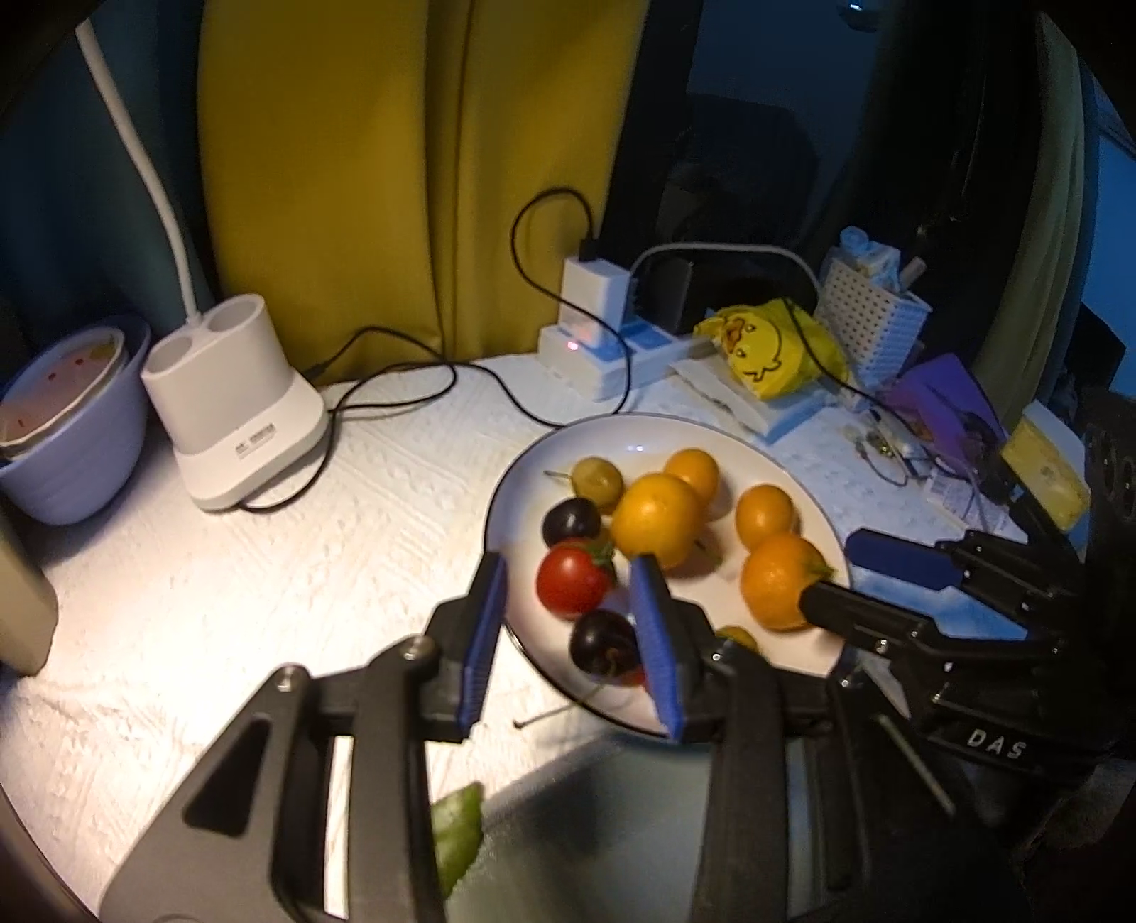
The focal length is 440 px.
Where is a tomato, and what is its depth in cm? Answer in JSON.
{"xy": [574, 575], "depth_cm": 16.0}
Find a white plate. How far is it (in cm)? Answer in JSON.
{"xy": [640, 444], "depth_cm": 24.2}
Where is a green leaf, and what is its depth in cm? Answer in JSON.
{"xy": [455, 818], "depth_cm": 10.9}
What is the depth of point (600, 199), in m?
0.257
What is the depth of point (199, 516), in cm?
17.7
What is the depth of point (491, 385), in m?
0.302
